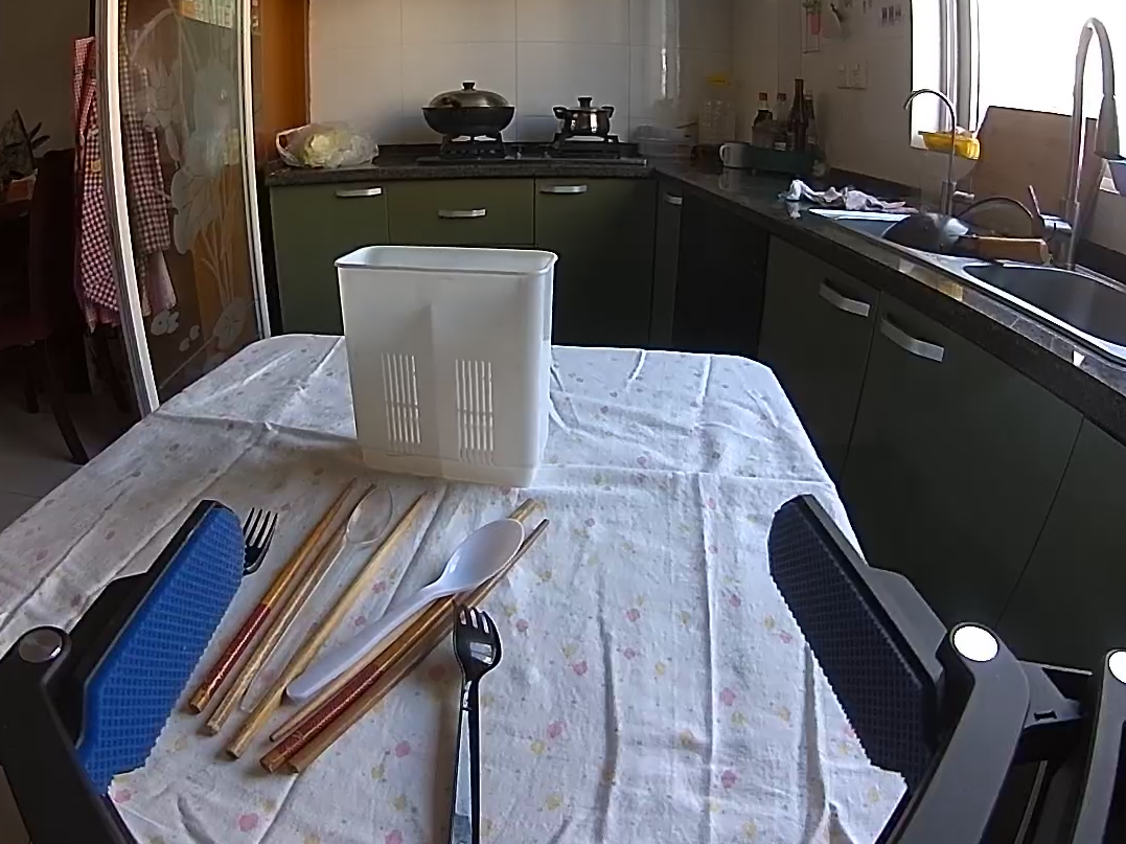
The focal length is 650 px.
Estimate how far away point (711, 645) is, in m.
0.298
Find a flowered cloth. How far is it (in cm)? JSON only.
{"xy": [682, 795], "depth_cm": 21.3}
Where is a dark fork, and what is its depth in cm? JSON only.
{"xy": [473, 630], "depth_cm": 30.3}
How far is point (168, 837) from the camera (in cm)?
17.9
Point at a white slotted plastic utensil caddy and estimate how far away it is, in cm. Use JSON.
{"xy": [443, 327], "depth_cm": 41.7}
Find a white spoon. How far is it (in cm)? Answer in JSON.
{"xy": [484, 554], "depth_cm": 35.6}
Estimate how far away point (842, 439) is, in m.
0.886
